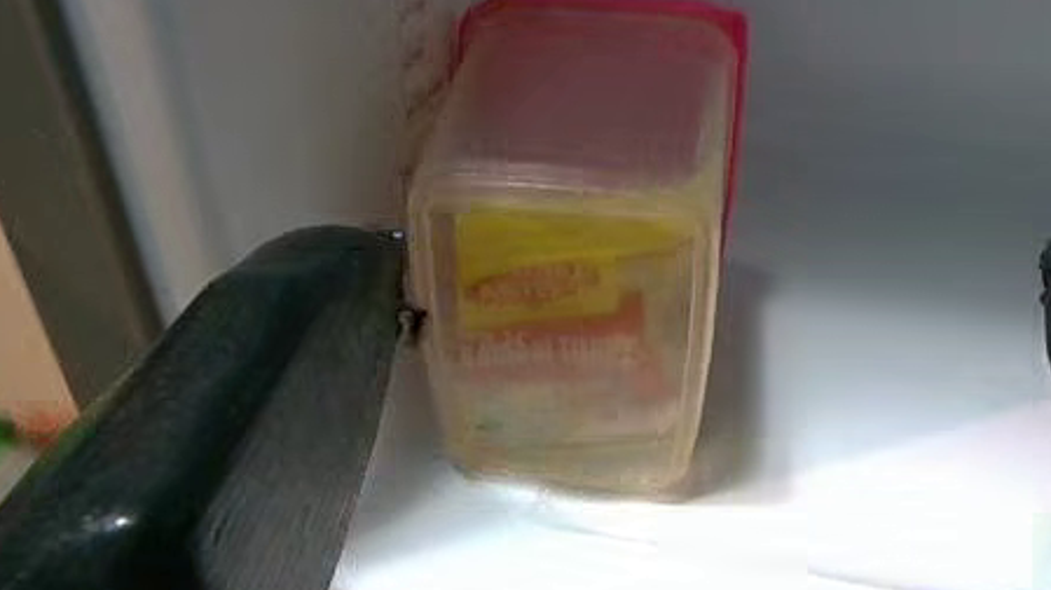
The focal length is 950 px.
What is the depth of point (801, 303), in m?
0.259
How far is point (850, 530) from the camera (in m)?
0.196
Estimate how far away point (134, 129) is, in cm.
14.0
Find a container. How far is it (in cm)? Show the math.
Location: (572, 186)
Opposite edges: (410, 216), (719, 254)
Size in the image = sqrt((719 - 410)^2 + (254 - 216)^2) = 311 px
Actual size ≈ 5.8 cm
Distance from the camera = focal length * actual size / size in the image = 950 * 5.8 / 311 = 17.7 cm
